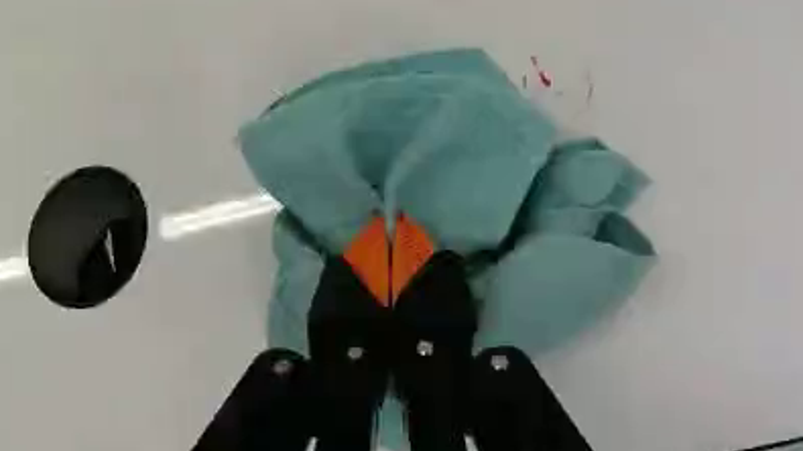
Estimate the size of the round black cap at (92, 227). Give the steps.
Physical span ≈ 8.6 cm
Edges: (55, 303), (119, 174)
Span in pixels = √((119 − 55)² + (303 − 174)²) = 144 px
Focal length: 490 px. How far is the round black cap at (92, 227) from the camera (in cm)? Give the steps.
Depth = focal length × physical span / span in pixels = 490 × 8.6 / 144 = 29.3 cm
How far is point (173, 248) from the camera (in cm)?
28.6
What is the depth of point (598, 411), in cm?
22.3
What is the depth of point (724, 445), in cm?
21.0
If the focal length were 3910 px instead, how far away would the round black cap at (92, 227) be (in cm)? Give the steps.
Depth = focal length × physical span / span in pixels = 3910 × 8.6 / 144 = 233.5 cm
